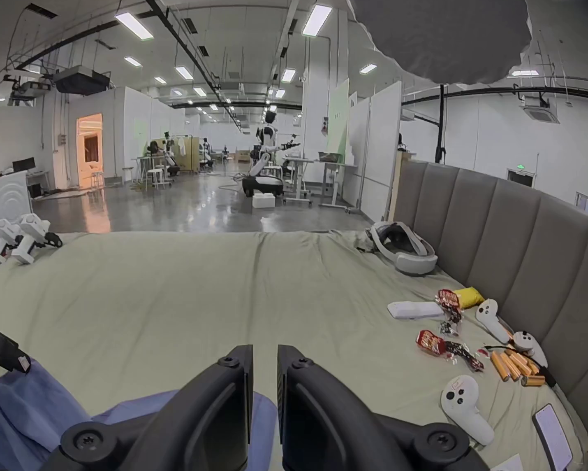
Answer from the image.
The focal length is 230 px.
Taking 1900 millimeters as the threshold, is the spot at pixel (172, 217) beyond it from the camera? Yes.
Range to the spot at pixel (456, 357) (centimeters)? 35.5 centimeters.
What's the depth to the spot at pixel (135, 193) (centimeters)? 428.6 centimeters.
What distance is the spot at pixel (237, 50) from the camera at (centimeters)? 557.8 centimeters.
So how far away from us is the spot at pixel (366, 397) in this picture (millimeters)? 286 millimeters.
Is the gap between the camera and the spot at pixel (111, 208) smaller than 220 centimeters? No.
